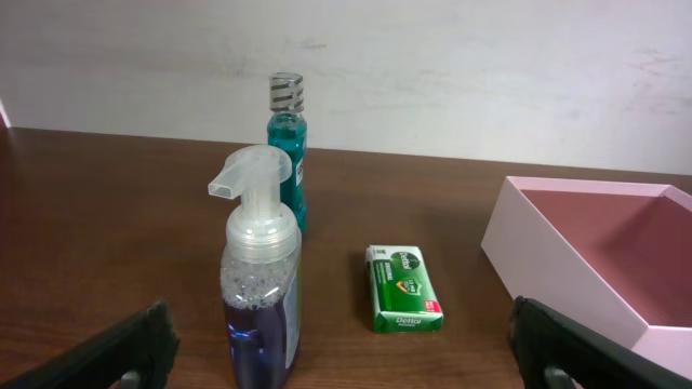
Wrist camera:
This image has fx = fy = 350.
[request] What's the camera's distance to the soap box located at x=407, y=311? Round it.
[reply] Approximately 29 cm.
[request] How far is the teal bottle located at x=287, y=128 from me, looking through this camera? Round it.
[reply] It's 33 cm away.
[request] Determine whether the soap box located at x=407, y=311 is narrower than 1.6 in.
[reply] no
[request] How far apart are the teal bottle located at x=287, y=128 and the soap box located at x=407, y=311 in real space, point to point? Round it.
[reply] Straight line: 20 cm.
